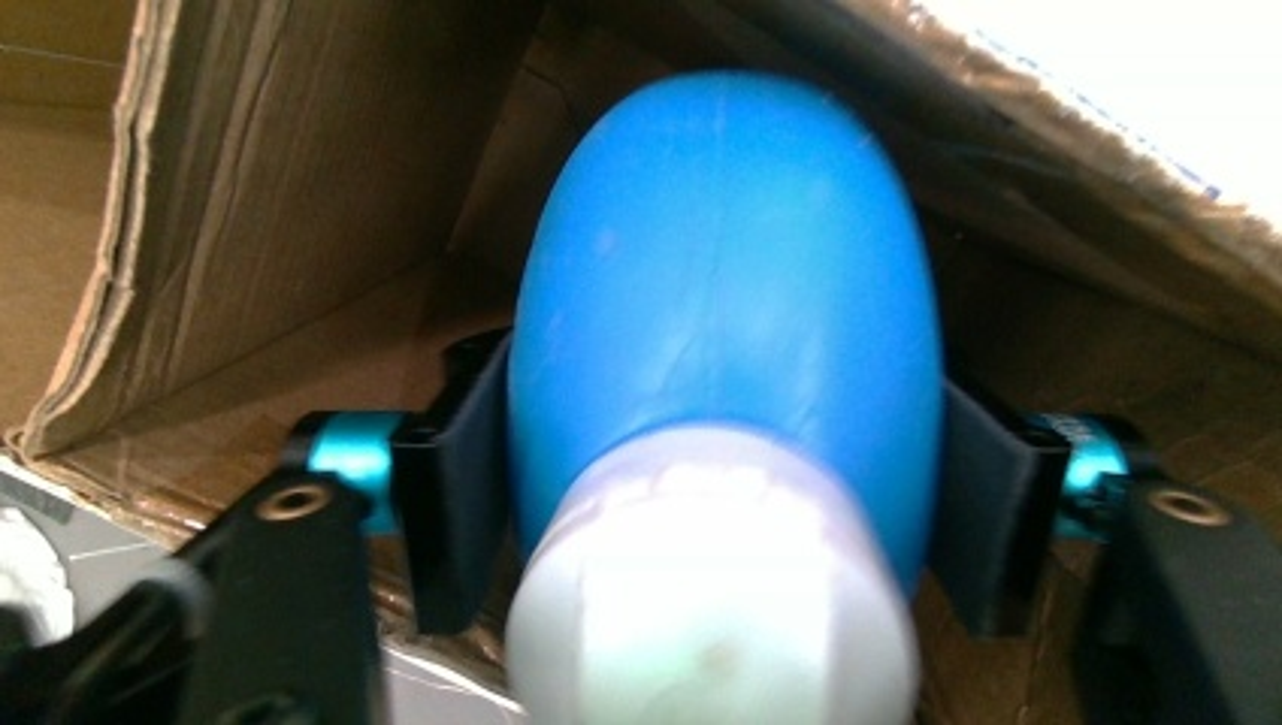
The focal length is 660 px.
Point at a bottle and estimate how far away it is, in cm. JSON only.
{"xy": [727, 379], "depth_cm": 7.5}
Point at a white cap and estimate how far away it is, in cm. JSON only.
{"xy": [709, 611], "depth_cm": 5.4}
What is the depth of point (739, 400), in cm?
7.4
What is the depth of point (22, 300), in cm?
10.6
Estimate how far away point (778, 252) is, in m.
0.08
